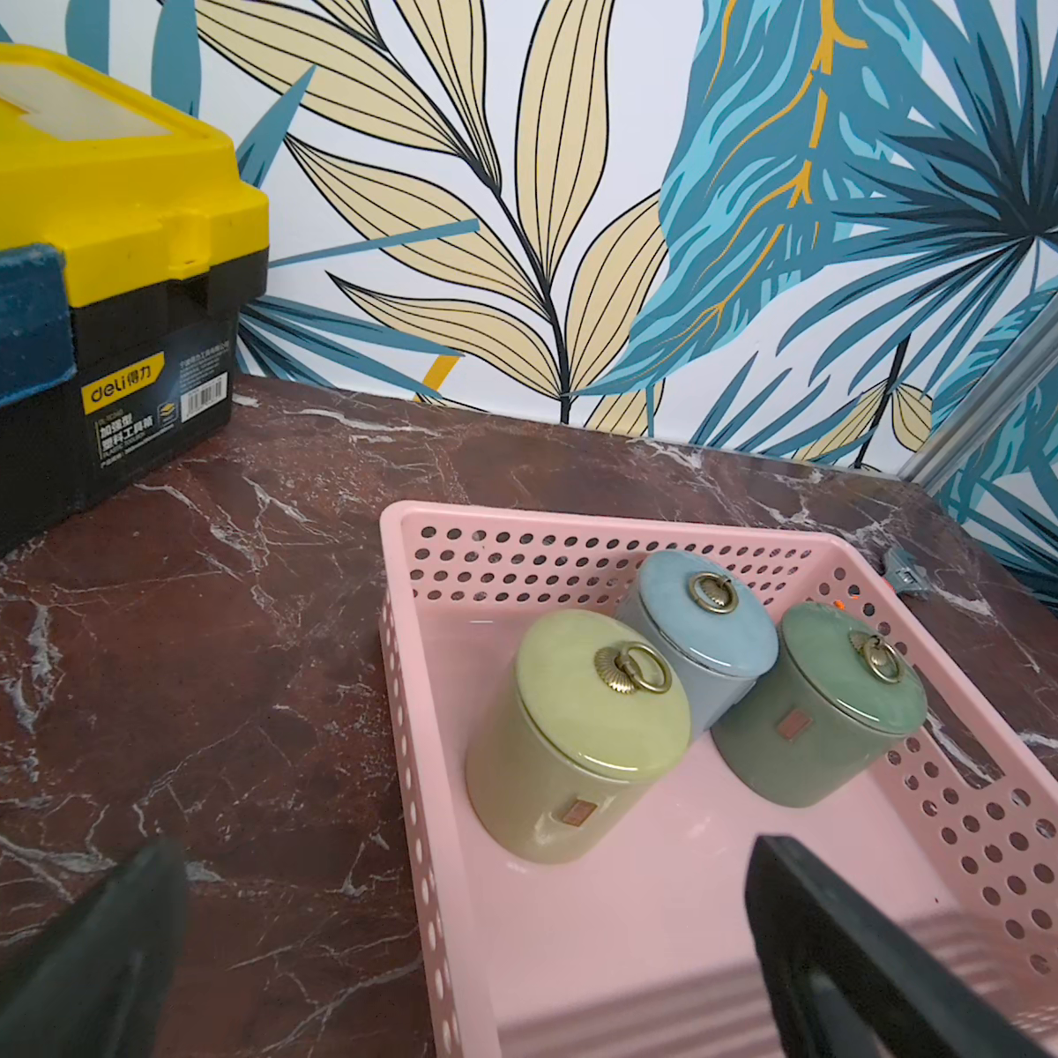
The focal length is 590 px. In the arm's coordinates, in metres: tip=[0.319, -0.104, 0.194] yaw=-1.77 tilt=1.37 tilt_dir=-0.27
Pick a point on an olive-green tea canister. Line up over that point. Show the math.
Olive-green tea canister: at (581, 736)
Spot straight below the gripper: below the picture
Offset right in the picture ≈ 0.078 m
Offset up in the picture ≈ 0.090 m
Picture right, in the arm's axes = (cos(yaw), sin(yaw)) = (cos(-1.77), sin(-1.77)) = (-0.198, -0.980)
Picture up, in the arm's axes = (-sin(yaw), cos(yaw)) = (0.980, -0.198)
Move = offset right × picture right + offset up × picture up = 0.078 × (-0.198, -0.980) + 0.090 × (0.980, -0.198) = (0.073, -0.094) m
New position = tip + move = (0.319, -0.104) + (0.073, -0.094) = (0.392, -0.198) m
Length of the move = √(0.073² + (-0.094)²) = 0.119 m
Lined up before moving (within 0.02 m)? 0.119 ≥ 0.02, so no
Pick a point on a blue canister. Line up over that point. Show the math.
Blue canister: at (698, 614)
Spot straight below the gripper: below the picture
Offset right in the picture ≈ 0.151 m
Offset up in the picture ≈ 0.164 m
Picture right, in the arm's axes = (cos(yaw), sin(yaw)) = (cos(-1.77), sin(-1.77)) = (-0.198, -0.980)
Picture up, in the arm's axes = (-sin(yaw), cos(yaw)) = (0.980, -0.198)
Move = offset right × picture right + offset up × picture up = 0.151 × (-0.198, -0.980) + 0.164 × (0.980, -0.198) = (0.131, -0.180) m
New position = tip + move = (0.319, -0.104) + (0.131, -0.180) = (0.450, -0.284) m
Length of the move = √(0.131² + (-0.180)²) = 0.223 m
Lined up before moving (within 0.02 m)? 0.223 ≥ 0.02, so no
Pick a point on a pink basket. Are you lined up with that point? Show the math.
Pink basket: at (592, 957)
Spot straight below the gripper: below the picture
Offset right in the picture ≈ 0.119 m
Offset up in the picture ≈ 0.049 m
Picture right, in the arm's axes = (cos(yaw), sin(yaw)) = (cos(-1.77), sin(-1.77)) = (-0.198, -0.980)
Picture up, in the arm's axes = (-sin(yaw), cos(yaw)) = (0.980, -0.198)
Move = offset right × picture right + offset up × picture up = 0.119 × (-0.198, -0.980) + 0.049 × (0.980, -0.198) = (0.024, -0.126) m
New position = tip + move = (0.319, -0.104) + (0.024, -0.126) = (0.343, -0.230) m
Length of the move = √(0.024² + (-0.126)²) = 0.128 m
Lined up (within 0.02 m)? 0.128 ≥ 0.02, so no
